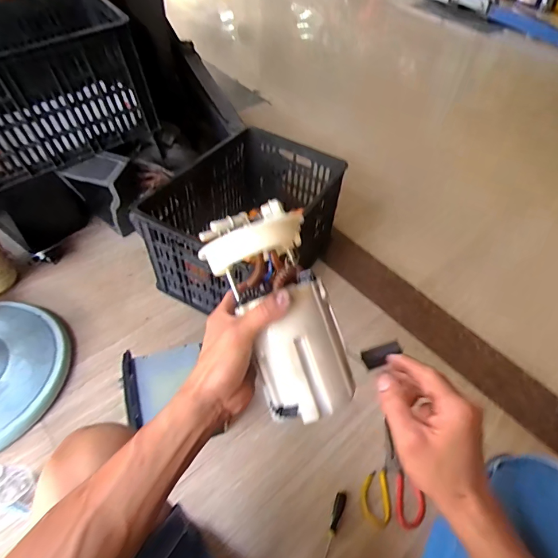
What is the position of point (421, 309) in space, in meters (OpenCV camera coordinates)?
(0.409, 0.085, 1.086)

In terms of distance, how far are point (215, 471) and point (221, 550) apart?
0.443ft

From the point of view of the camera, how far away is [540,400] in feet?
3.034

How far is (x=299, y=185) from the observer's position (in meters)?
1.212

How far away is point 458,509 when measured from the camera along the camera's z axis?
0.314m

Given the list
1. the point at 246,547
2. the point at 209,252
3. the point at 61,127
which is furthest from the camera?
the point at 61,127

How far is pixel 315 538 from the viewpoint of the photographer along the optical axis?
2.408 ft

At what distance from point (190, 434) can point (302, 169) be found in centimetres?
95.5

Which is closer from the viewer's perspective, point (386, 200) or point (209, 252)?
point (209, 252)

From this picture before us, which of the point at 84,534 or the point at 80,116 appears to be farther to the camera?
the point at 80,116

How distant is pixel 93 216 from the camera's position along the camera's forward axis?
1.186 meters

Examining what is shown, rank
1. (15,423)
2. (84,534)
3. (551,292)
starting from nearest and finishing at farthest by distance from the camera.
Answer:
(84,534)
(15,423)
(551,292)

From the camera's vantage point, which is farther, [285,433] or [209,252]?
[285,433]

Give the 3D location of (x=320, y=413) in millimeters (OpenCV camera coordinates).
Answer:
(42, 131, 384)

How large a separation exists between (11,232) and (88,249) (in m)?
0.297

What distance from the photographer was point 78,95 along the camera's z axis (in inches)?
37.14

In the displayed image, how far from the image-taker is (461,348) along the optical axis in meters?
1.038

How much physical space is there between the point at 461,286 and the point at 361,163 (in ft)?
2.043

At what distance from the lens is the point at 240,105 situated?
1.725 metres

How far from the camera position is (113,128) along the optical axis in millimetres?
1038

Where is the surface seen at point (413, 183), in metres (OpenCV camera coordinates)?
(0.524, -0.371, 1.470)

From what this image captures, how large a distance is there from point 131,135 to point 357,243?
2.342ft

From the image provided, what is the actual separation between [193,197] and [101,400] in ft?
1.754
